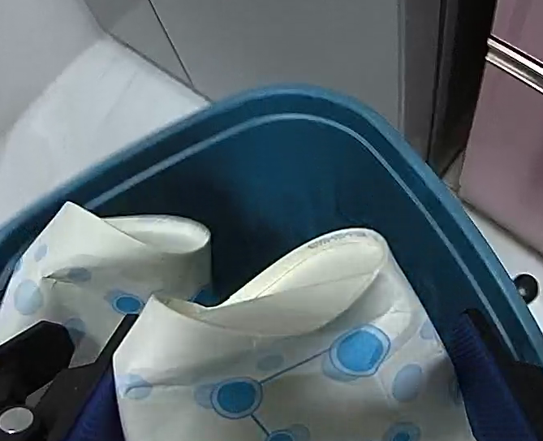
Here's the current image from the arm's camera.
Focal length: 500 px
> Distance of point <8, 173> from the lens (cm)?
117.9 cm
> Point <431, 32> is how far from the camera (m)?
0.489 m
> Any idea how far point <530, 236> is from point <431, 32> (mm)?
391 mm
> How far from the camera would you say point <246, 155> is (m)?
0.232 m
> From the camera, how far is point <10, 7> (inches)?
40.5 in
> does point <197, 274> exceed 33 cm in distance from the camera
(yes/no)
no
